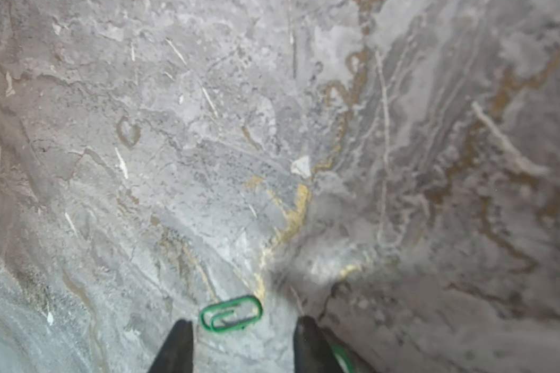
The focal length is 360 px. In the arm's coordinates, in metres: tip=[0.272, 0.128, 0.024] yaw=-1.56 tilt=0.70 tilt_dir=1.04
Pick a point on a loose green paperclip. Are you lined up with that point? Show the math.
Loose green paperclip: pixel (232, 313)
Where the gripper would land if lowered vertically: (280, 309)
Gap right in the image ≈ -0.018 m
Gap up in the image ≈ -0.008 m
Image right, in the arm's axes = (cos(yaw), sin(yaw)) = (cos(-1.56), sin(-1.56)) = (0.011, -1.000)
Image up, in the arm's axes = (-sin(yaw), cos(yaw)) = (1.000, 0.011)
Move = gap right · image right + gap up · image up = -0.018 · (0.011, -1.000) + (-0.008) · (1.000, 0.011) = (-0.008, 0.018) m
Goal = tip + move = (0.272, 0.128) + (-0.008, 0.018) = (0.264, 0.146) m
Length of the move = √((-0.008)² + 0.018²) = 0.01970 m
Lined up (within 0.02 m)? 0.01970 < 0.02, so yes
